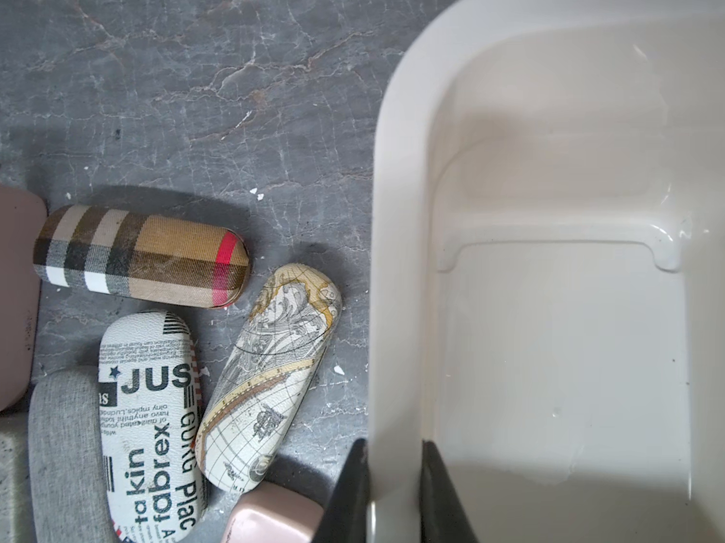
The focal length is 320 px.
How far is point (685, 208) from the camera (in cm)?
19.5
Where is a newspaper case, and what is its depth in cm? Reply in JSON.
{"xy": [148, 431], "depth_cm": 22.6}
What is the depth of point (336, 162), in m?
0.256
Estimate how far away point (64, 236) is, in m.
0.232
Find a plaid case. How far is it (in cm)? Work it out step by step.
Position in the image: (137, 254)
Edges: (36, 240), (250, 271)
Span in the image = √((250 − 36)² + (271 − 240)²) = 216 px
True span ≈ 15.7 cm
Distance = focal length × true span ÷ span in the image = 320 × 15.7 ÷ 216 = 23.3 cm
